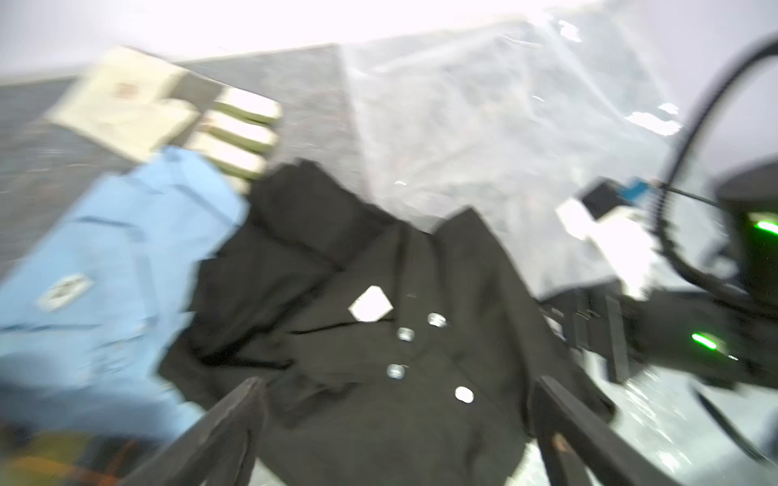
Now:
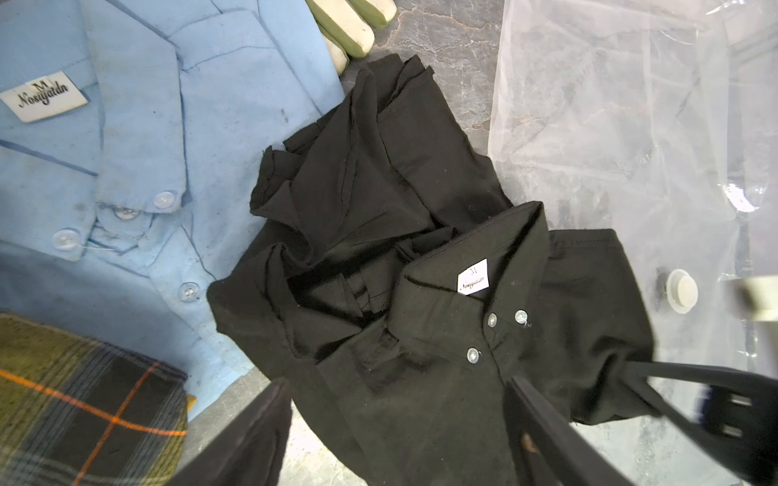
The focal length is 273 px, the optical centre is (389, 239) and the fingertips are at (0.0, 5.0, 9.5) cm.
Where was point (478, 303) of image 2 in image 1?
[386, 324]
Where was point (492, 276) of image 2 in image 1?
[391, 297]
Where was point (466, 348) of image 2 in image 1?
[384, 366]
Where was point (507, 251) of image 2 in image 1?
[393, 271]
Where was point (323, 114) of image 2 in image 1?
[236, 227]
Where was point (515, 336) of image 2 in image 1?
[438, 339]
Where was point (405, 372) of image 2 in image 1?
[321, 404]
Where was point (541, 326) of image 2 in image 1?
[454, 320]
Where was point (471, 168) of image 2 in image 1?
[360, 216]
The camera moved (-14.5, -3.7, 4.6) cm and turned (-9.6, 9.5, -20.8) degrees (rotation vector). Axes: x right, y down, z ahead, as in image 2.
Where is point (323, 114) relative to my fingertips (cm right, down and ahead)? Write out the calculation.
In image 1: (236, 227)
Lens distortion: small
Corrected for the turn = (236, 227) rotated by (9.6, -9.5, 20.8) degrees = (189, 105)
Disparity in x = 189 - 323 = -134 px
Pixels from centre = 189 - 389 = -200 px
Depth = (focal length × move right - pixels from centre × move ahead) / disparity = (273 × (-14.5) - (-200) × 4.6) / (-134) = (-3958.5 - (-920)) / (-134) = -3038.5 / (-134) = 22.7 cm
Right of the camera ≈ -5.6 cm
Down from the camera ≈ -9.7 cm
Offset = (right, down, depth) - fingertips = (-5.6, -9.7, 22.7) - (0.0, 5.0, 9.5) = (-5.6, -14.7, 13.2) cm
Is that point where the fingertips would close? no
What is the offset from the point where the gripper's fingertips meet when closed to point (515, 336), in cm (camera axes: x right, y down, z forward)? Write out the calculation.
In image 1: (438, 339)
Lens distortion: small
Corrected for the turn = (438, 339) rotated by (9.6, -9.5, 20.8) degrees = (363, 292)
Disparity in x = 363 - 515 = -152 px
Pixels from centre = 363 - 389 = -26 px
Depth = (focal length × move right - pixels from centre × move ahead) / disparity = (273 × (-14.5) - (-26) × 4.6) / (-152) = (-3958.5 - (-119.6)) / (-152) = -3838.9 / (-152) = 25.3 cm
Right of the camera ≈ 11.7 cm
Down from the camera ≈ 8.4 cm
Offset = (right, down, depth) - fingertips = (11.7, 8.4, 25.3) - (0.0, 5.0, 9.5) = (11.7, 3.4, 15.8) cm
Is that point where the fingertips would close? no
